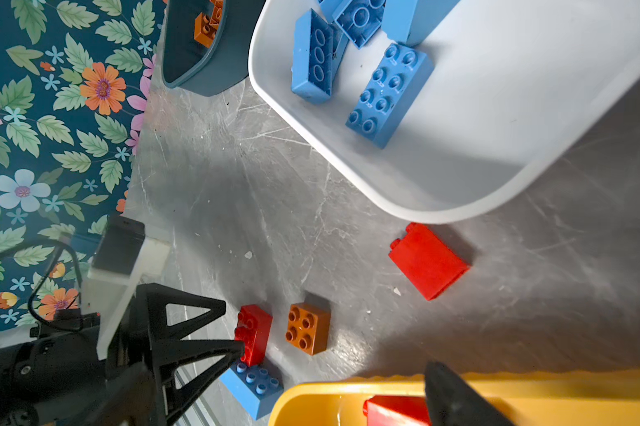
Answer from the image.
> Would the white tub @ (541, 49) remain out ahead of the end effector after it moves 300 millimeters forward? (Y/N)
N.
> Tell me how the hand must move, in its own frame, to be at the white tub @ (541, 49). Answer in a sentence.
In the end effector's own frame, reaching the white tub @ (541, 49) takes a move of 152 millimeters to the right, 98 millimeters up and 124 millimeters forward.
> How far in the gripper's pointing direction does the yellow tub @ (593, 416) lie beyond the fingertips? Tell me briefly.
The yellow tub @ (593, 416): 15 millimeters.
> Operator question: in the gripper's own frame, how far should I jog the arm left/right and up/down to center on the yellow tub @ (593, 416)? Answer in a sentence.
In the gripper's own frame, pointing the fingers straight at the yellow tub @ (593, 416) calls for a shift of 150 millimeters to the right and 54 millimeters down.
